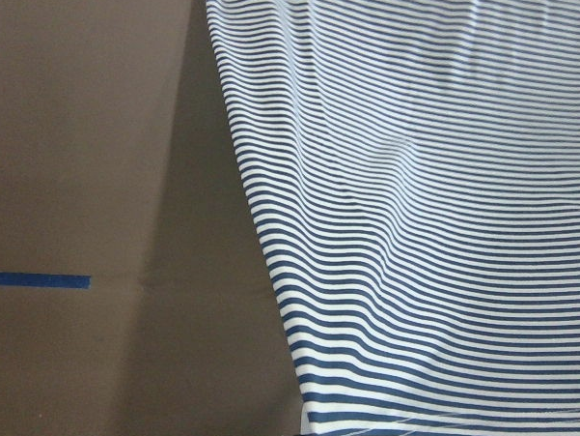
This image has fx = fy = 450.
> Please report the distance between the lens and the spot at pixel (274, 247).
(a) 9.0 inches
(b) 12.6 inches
a
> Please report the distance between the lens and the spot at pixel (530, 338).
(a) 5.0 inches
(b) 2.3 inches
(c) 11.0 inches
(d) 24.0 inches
c
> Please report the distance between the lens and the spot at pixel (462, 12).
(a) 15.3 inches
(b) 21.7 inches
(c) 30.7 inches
a
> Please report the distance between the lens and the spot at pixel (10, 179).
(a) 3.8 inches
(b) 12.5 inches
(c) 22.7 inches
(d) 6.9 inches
b
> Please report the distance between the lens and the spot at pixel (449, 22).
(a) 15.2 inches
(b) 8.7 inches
a
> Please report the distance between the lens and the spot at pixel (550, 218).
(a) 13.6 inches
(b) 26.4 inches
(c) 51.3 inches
a
